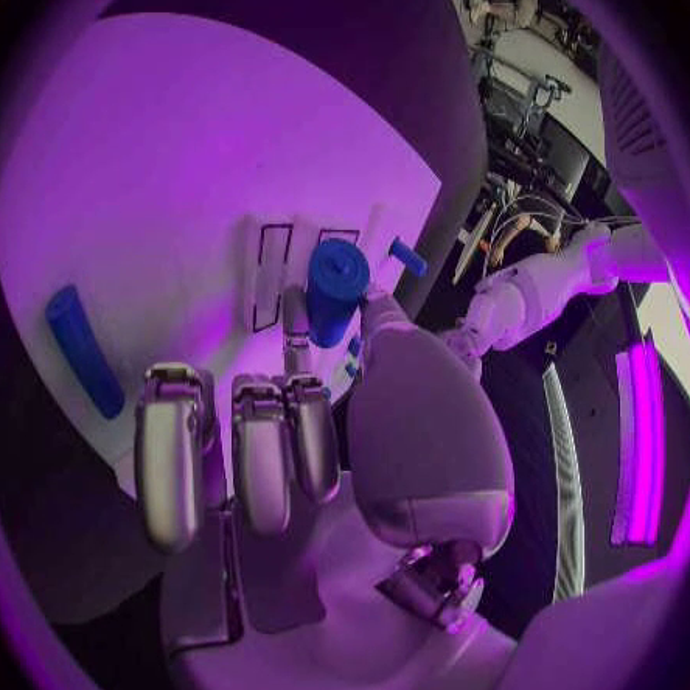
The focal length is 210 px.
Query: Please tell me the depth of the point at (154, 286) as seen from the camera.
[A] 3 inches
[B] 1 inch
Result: [A]
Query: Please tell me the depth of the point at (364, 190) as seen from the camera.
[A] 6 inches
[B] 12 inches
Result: [A]
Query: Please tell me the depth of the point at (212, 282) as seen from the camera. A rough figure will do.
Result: 4 inches
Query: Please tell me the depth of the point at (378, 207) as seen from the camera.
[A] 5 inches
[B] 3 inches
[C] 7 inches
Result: [C]
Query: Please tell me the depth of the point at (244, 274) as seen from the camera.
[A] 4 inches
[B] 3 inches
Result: [A]
